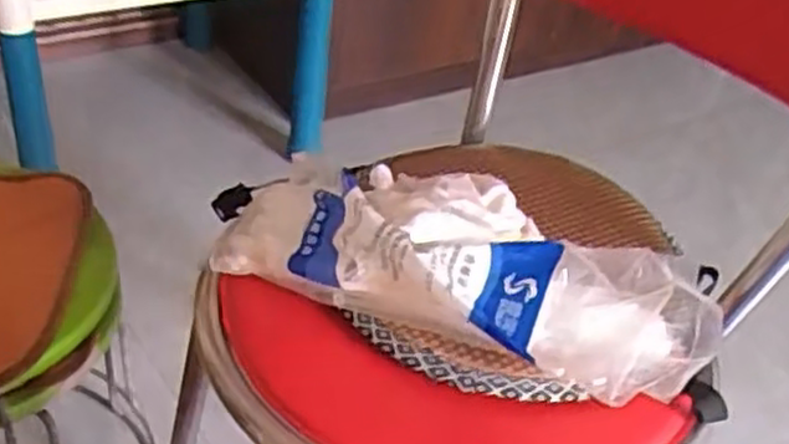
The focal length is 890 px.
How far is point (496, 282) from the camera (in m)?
0.593
